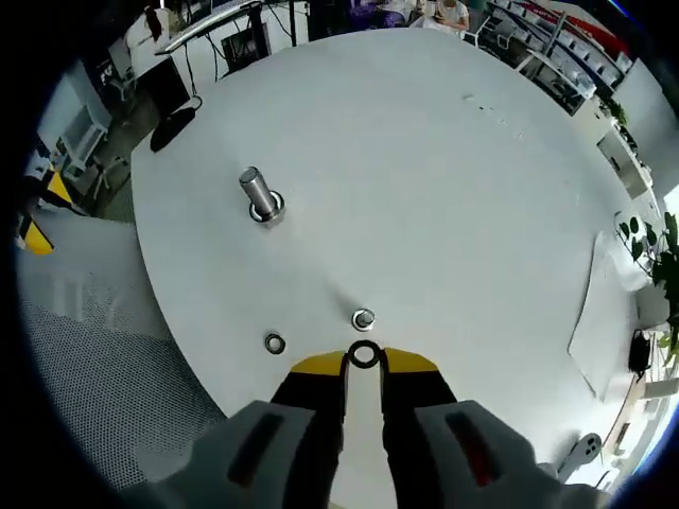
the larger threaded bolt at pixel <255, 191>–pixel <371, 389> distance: 0.198m
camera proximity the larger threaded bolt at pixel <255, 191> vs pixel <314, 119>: the larger threaded bolt at pixel <255, 191>
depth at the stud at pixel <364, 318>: 0.191m
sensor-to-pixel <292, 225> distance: 0.218m
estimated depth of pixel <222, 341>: 0.177m
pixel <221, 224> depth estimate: 0.216m
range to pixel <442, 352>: 0.183m
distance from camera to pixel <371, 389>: 0.171m
